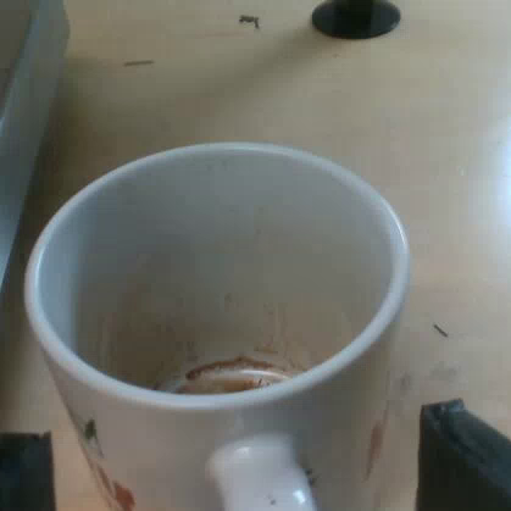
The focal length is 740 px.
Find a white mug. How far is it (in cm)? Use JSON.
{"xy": [254, 256], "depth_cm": 20.8}
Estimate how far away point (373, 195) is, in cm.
17.1
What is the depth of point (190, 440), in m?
0.141
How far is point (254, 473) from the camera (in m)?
0.137
